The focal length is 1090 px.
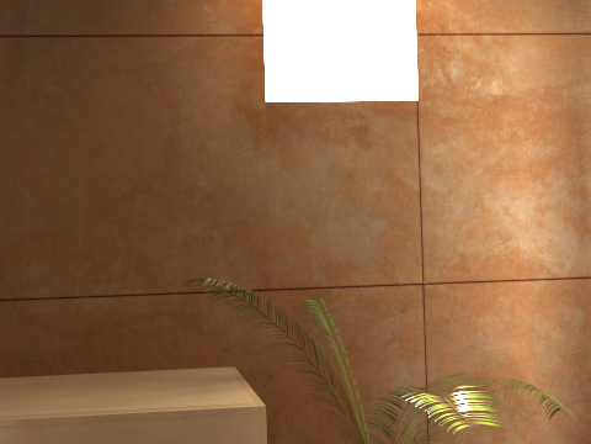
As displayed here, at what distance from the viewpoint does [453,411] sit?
4.26 meters

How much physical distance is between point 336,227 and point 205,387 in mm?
937

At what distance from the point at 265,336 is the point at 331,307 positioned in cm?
28

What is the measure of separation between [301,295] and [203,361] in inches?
17.6

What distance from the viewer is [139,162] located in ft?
13.5

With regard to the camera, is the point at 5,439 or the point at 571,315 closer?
the point at 5,439

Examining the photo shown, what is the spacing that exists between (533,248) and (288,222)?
98 centimetres

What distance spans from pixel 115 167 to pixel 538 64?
1.71 metres

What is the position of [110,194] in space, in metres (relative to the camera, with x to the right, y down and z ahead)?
(-0.69, -0.10, 4.08)

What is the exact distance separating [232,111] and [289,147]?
0.26m

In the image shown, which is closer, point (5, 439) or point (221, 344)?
point (5, 439)

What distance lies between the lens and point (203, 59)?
163 inches

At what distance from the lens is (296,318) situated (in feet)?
13.7

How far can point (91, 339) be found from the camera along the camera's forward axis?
406 cm

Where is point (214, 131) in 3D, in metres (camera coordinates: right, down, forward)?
(-0.31, -0.34, 4.14)

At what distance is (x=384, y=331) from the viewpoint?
4.22 m

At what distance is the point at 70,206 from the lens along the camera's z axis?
13.3ft

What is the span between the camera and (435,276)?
4257 millimetres

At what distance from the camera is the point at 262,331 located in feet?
13.6

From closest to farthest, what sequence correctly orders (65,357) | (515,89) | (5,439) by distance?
(5,439) < (65,357) < (515,89)

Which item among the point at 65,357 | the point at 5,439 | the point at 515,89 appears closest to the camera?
the point at 5,439

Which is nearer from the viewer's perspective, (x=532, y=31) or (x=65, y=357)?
(x=65, y=357)

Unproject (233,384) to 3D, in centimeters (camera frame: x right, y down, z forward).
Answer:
(-21, 54, 364)
